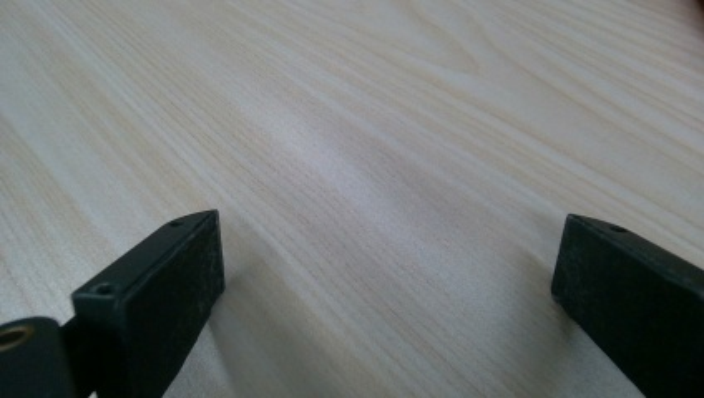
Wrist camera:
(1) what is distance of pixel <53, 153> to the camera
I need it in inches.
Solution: roughly 4.7 in
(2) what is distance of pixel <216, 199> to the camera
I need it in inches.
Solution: roughly 4.4 in
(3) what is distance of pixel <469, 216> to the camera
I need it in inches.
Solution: roughly 4.3 in
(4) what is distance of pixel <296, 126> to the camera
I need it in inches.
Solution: roughly 4.9 in
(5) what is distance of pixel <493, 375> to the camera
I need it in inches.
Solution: roughly 3.5 in
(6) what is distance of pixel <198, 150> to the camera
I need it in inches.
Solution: roughly 4.7 in
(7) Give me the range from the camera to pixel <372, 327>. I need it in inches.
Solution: roughly 3.7 in
